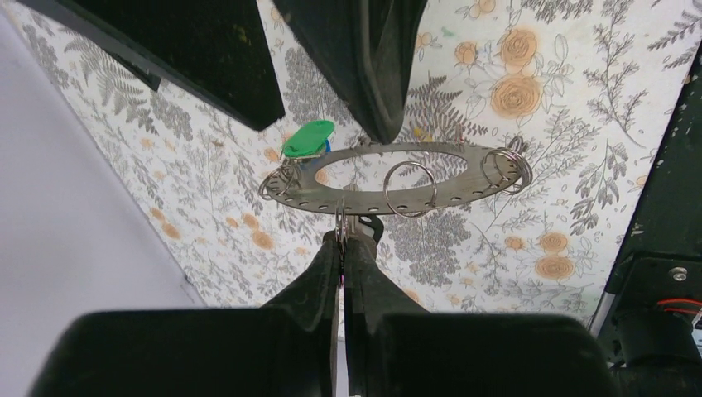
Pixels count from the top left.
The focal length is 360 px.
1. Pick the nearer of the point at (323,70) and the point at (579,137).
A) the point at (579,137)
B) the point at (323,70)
B) the point at (323,70)
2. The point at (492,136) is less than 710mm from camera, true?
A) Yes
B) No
A) Yes
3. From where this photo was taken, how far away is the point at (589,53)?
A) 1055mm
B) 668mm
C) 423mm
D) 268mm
D) 268mm
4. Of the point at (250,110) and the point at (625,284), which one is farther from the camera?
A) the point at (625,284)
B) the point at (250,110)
A) the point at (625,284)
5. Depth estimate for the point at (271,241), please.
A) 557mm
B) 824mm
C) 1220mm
A) 557mm
